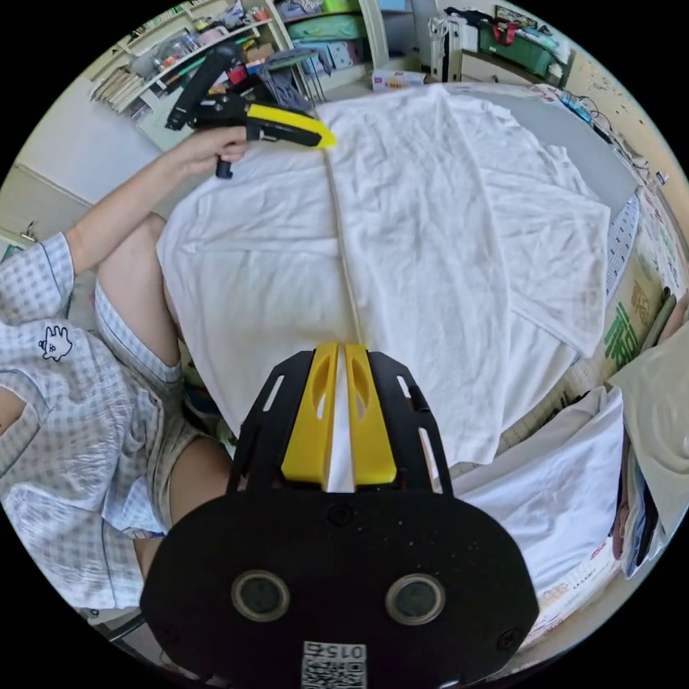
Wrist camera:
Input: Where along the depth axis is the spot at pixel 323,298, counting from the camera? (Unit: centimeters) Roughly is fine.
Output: ~23 centimeters.
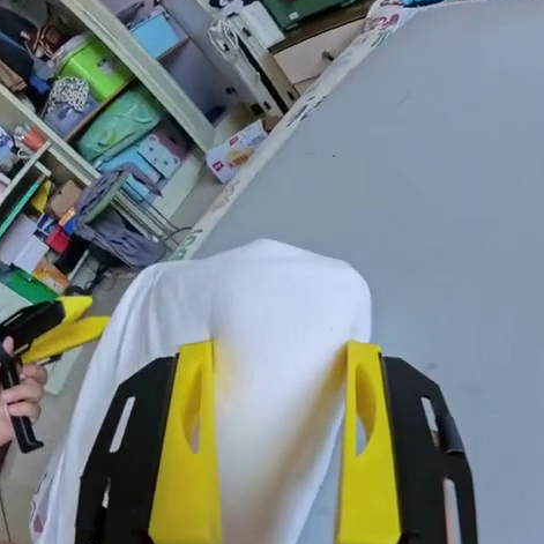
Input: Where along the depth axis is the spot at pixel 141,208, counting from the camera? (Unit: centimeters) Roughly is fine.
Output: ~226 centimeters.
